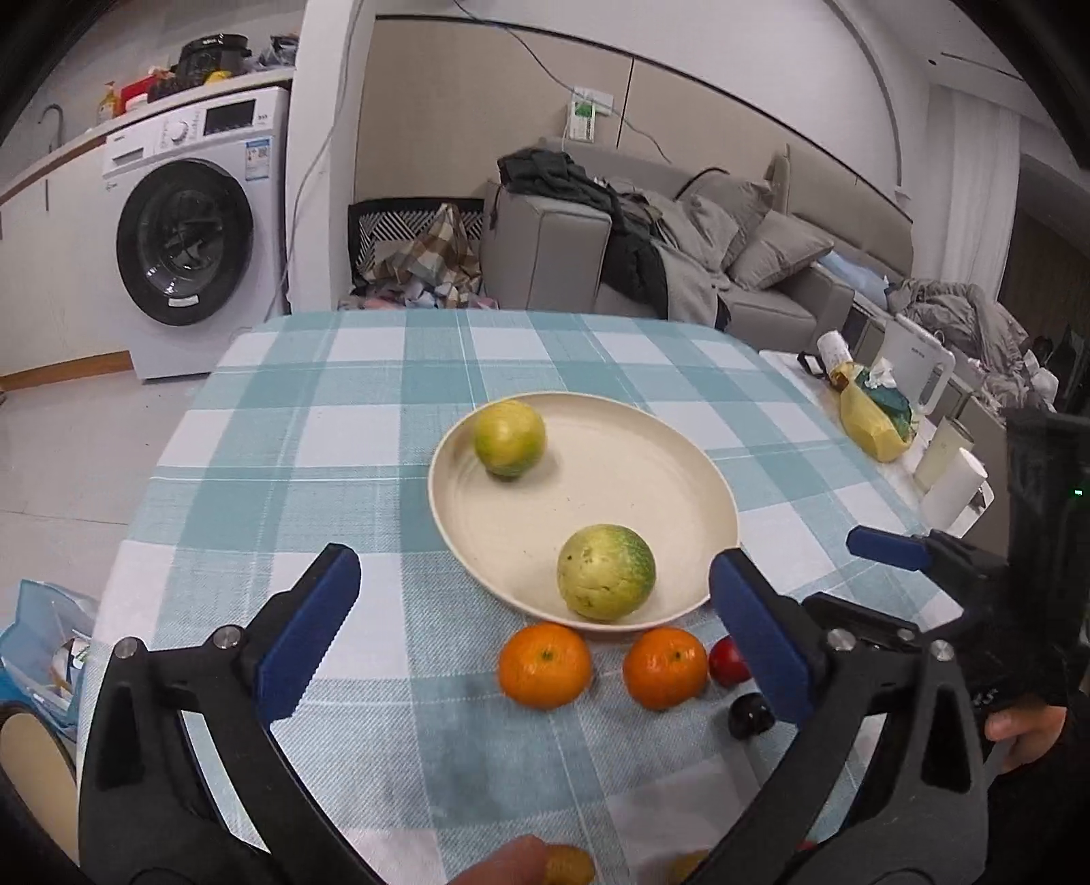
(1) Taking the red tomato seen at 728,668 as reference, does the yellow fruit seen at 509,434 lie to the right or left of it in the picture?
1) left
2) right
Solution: 1
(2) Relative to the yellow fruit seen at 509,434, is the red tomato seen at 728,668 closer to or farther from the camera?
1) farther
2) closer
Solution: 2
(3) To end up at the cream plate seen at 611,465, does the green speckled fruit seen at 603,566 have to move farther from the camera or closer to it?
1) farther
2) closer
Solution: 1
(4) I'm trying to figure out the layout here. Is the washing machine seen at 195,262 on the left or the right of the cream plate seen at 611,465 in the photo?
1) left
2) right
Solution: 1
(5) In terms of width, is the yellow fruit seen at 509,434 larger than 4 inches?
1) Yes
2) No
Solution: 2
